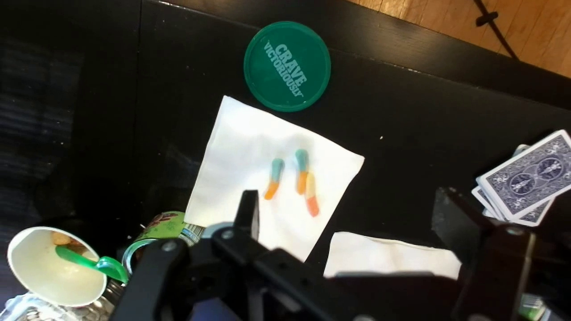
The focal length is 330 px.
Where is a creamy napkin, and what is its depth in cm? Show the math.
Position in the image: (254, 137)
Edge pixels: (204, 158), (338, 203)
Size in the image = √((338 − 204)² + (203 − 158)²) = 141 px
Physical size ≈ 16.7 cm
Depth = focal length × physical size ÷ size in the image = 330 × 16.7 ÷ 141 = 39.1 cm
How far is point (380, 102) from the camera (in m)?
0.342
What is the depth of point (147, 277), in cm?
9.2
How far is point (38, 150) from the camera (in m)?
0.404
